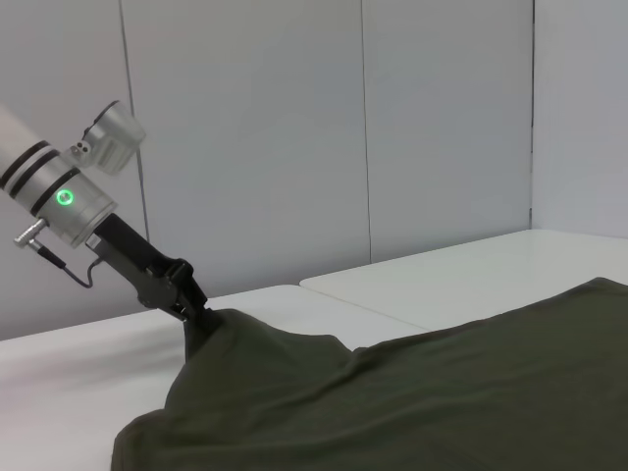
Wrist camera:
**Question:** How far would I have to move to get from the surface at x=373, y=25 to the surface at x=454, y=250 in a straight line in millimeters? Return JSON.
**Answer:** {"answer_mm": 434}

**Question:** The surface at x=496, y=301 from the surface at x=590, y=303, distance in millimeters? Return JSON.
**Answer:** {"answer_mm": 111}

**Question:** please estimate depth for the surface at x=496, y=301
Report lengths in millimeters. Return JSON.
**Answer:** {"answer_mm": 783}

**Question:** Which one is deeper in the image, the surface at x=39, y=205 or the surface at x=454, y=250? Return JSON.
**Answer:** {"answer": "surface at x=454, y=250"}

